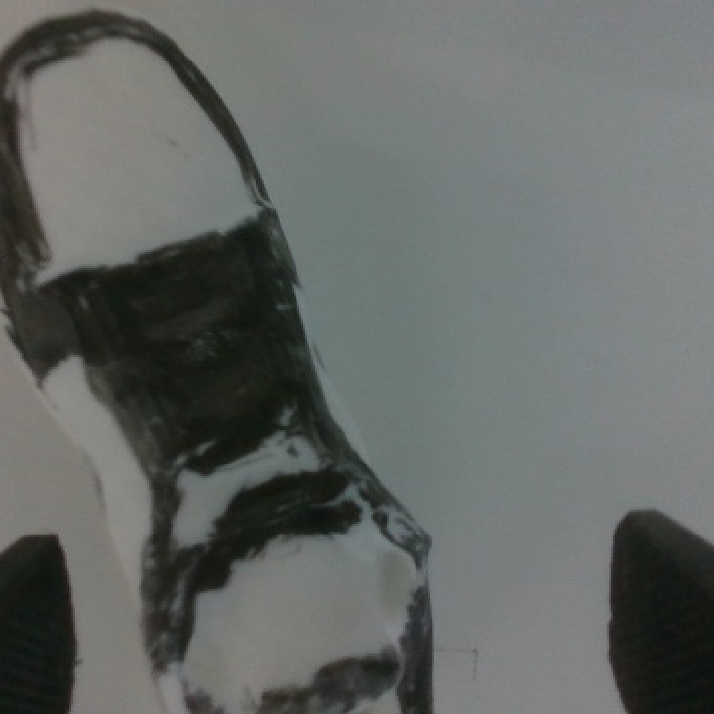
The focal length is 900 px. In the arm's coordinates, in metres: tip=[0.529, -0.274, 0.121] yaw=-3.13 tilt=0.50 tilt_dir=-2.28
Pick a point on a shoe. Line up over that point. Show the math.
Shoe: at (187, 397)
Spot straight below the gripper: (330, 558)
Gap right in the image: about -0.017 m
Gap up in the image: about 0.023 m
Image right, in the arm's axes = (cos(yaw), sin(yaw)) = (cos(-3.13), sin(-3.13)) = (-1.000, -0.012)
Image up, in the arm's axes = (-sin(yaw), cos(yaw)) = (0.012, -1.000)
Move = gap right * image right + gap up * image up = -0.017 * (-1.000, -0.012) + 0.023 * (0.012, -1.000) = (0.017, -0.023) m
Target = tip + move = (0.529, -0.274) + (0.017, -0.023) = (0.546, -0.297) m
Distance to move = sqrt(0.017^2 + (-0.023)^2) = 0.029 m
Lined up before moving (within 0.02 m)? 0.029 >= 0.02, so no
